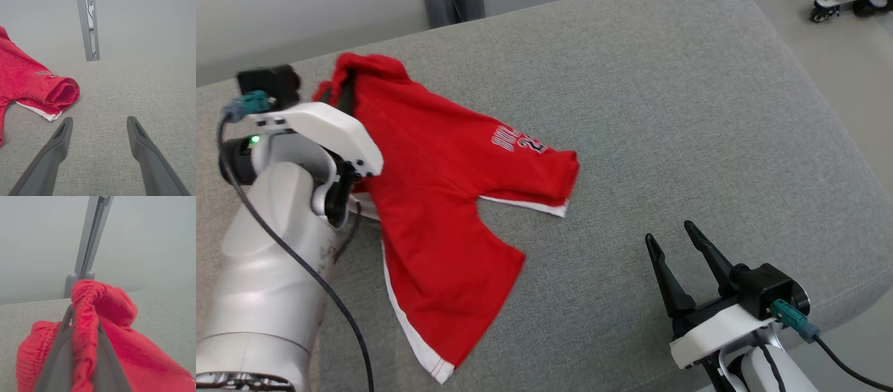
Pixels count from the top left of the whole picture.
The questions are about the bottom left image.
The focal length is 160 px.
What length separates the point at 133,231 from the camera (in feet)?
1.79

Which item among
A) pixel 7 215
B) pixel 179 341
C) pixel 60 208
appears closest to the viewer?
pixel 179 341

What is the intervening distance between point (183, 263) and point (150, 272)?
0.19 metres

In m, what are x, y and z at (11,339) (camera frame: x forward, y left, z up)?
(0.193, 0.112, -0.059)

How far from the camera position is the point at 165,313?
0.32 m

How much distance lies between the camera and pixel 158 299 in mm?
362

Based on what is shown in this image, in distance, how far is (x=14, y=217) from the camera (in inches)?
13.79

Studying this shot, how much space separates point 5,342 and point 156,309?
0.900ft

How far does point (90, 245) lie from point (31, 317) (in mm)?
353

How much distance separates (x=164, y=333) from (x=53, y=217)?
36.5cm

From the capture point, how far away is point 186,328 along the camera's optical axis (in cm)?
29.9

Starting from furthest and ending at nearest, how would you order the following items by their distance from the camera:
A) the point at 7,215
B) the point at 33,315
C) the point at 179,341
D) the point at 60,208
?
the point at 60,208
the point at 7,215
the point at 179,341
the point at 33,315

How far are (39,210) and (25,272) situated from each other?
0.18 m

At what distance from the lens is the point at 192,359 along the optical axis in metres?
0.24

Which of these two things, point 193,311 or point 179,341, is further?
point 193,311

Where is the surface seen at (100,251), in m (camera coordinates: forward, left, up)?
(0.550, -0.007, 0.146)

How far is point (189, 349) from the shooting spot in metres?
0.26

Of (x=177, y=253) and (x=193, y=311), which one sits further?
(x=177, y=253)

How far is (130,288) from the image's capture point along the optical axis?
76.8 cm

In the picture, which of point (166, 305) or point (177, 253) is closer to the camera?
point (166, 305)

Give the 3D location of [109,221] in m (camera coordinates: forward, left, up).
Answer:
(0.482, -0.034, 0.220)

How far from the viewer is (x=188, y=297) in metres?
0.40

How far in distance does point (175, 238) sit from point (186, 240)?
7.0cm
